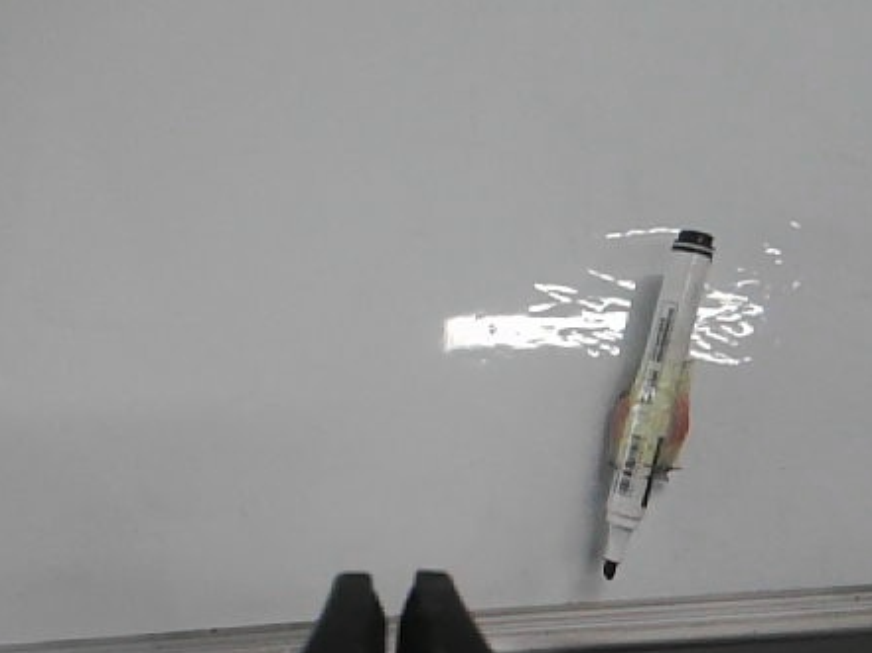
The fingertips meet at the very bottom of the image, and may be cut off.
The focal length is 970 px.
the marker camera distance: 367 mm.
left/right shift for the marker: 102 mm to the right.
